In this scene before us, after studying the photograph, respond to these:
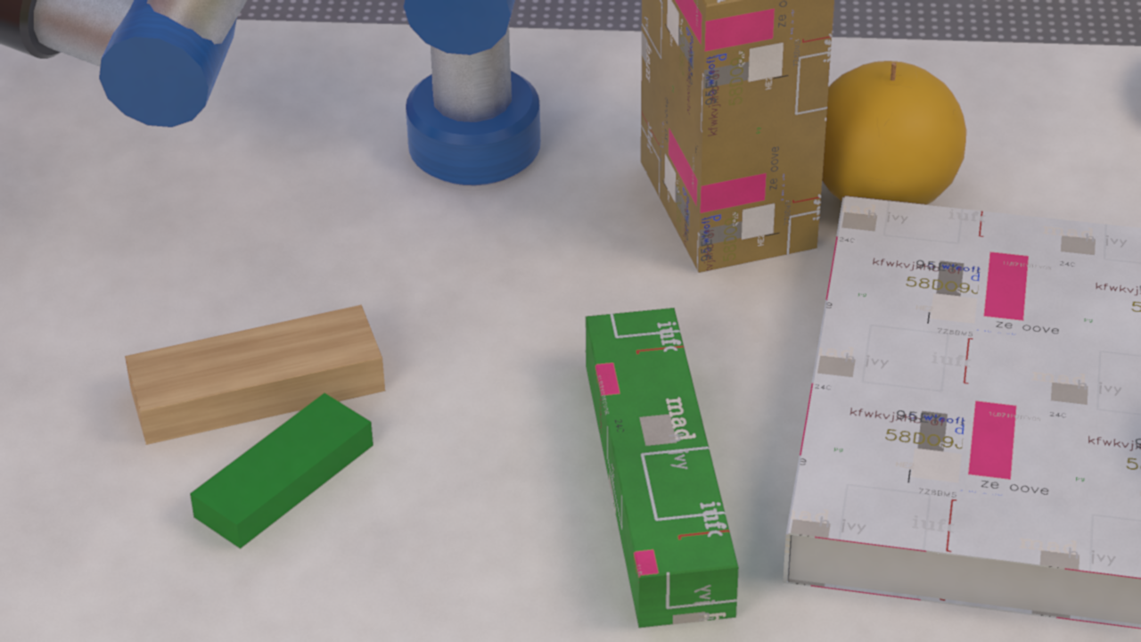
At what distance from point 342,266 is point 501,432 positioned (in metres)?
0.15

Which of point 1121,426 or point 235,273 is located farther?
point 235,273

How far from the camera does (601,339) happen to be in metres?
1.24

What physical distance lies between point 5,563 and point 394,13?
2.03 m

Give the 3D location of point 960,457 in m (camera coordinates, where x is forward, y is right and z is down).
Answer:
(1.175, 0.182, 0.064)

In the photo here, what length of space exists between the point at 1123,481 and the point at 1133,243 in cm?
17.2

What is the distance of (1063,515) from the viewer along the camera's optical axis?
3.760ft

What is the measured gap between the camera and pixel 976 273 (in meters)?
1.27

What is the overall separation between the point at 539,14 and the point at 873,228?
73.95 inches

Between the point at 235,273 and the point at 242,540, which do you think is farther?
the point at 235,273

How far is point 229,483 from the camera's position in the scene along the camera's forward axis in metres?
1.19

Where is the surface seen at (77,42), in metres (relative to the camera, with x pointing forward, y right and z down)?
(1.287, -0.251, -0.142)

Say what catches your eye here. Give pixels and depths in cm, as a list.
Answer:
- box (660, 470): 116.9 cm

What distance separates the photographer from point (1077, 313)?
1.25 m

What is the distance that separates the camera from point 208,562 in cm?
117.7

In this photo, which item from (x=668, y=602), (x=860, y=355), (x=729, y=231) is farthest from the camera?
(x=729, y=231)

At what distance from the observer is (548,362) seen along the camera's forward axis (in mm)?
1276

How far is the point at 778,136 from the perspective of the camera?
1280 mm
